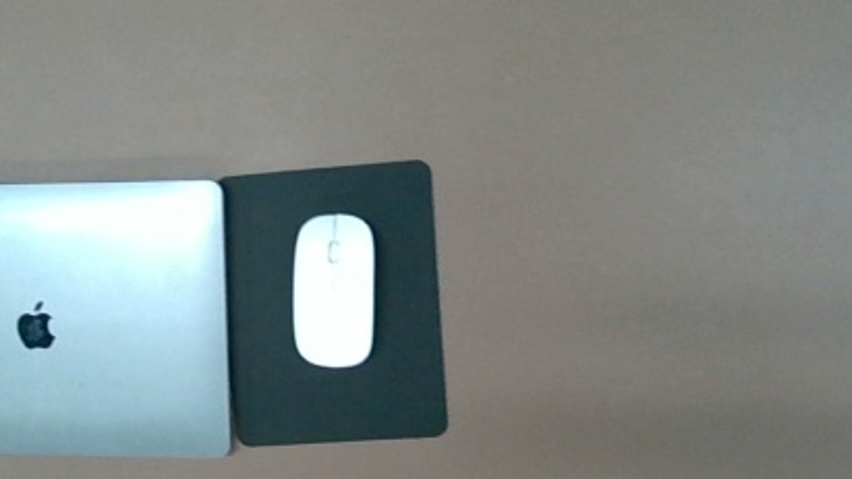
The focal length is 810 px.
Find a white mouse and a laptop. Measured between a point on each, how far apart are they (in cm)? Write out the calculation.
White mouse: pixel (336, 243), depth: about 59.2 cm
Laptop: pixel (32, 316), depth: about 61.7 cm
Offset across the image: about 24.1 cm
Depth offset = 61.7 - 59.2 = 2.5 cm
Straight-line distance = sqrt(offset across the image^2 + depth offset^2) = sqrt(24.1^2 + 2.5^2) = 24.2 cm
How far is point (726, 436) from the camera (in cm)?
59.8
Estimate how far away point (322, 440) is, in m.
0.622
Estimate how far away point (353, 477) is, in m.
0.624
